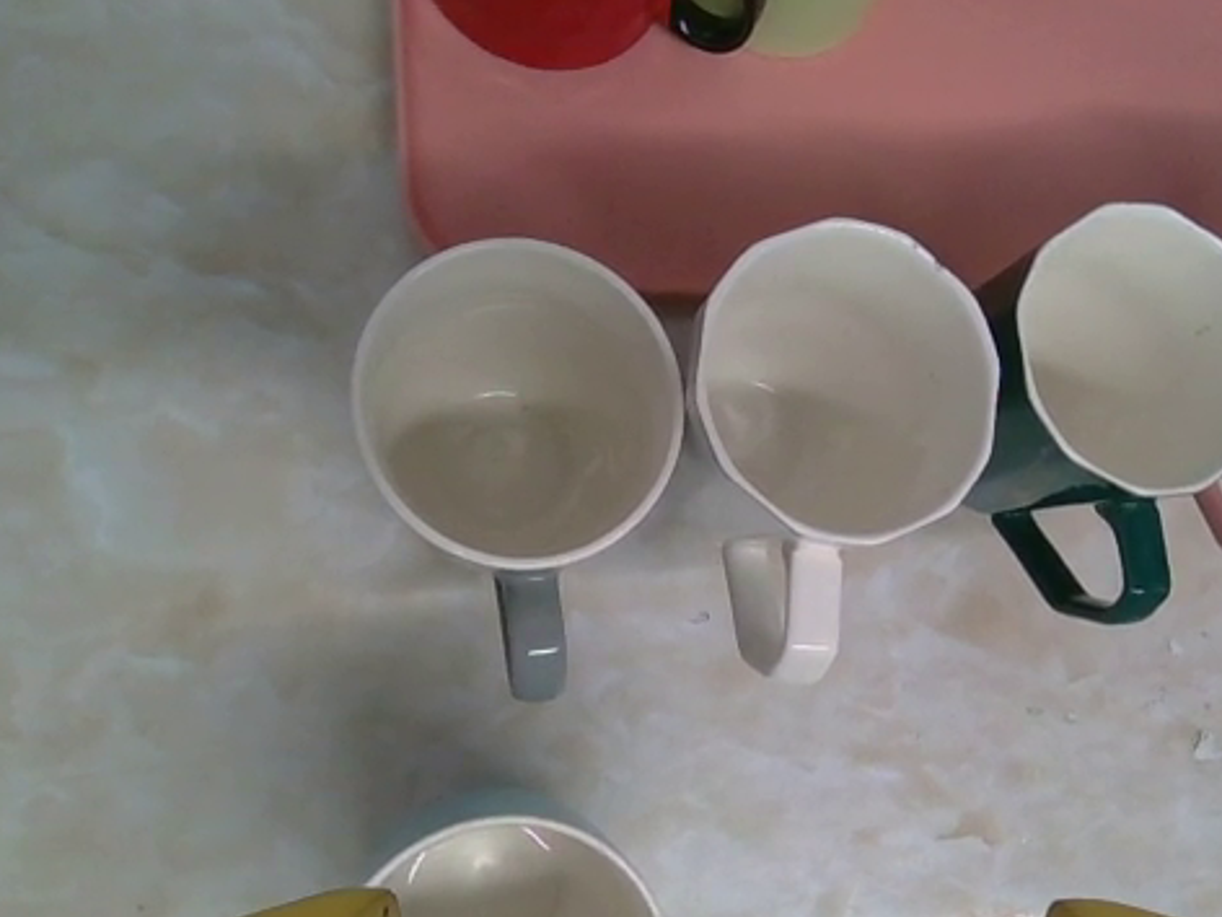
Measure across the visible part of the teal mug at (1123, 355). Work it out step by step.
True size ≈ 12.1 cm
Edges: (1110, 623), (1131, 207)
Apparent size = √((1131 - 1110)² + (623 - 207)²) = 417 px
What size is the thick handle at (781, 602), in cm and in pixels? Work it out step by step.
True size ≈ 3.6 cm
Edges: (781, 542), (781, 679)
Apparent size = 679 - 542 = 137 px
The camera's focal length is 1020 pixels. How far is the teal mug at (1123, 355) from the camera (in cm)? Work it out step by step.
Distance from the camera = focal length · true size / apparent size = 1020 · 12.1 / 417 = 29.6 cm
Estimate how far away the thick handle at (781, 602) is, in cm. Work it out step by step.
Distance from the camera = focal length · true size / apparent size = 1020 · 3.6 / 137 = 26.8 cm
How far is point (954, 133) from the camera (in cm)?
39.6
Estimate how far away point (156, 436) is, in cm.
32.0
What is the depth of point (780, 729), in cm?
36.6
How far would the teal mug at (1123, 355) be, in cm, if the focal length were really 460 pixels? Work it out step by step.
Distance from the camera = focal length · true size / apparent size = 460 · 12.1 / 417 = 13.3 cm
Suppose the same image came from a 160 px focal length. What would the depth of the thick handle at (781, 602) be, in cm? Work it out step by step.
Distance from the camera = focal length · true size / apparent size = 160 · 3.6 / 137 = 4.2 cm
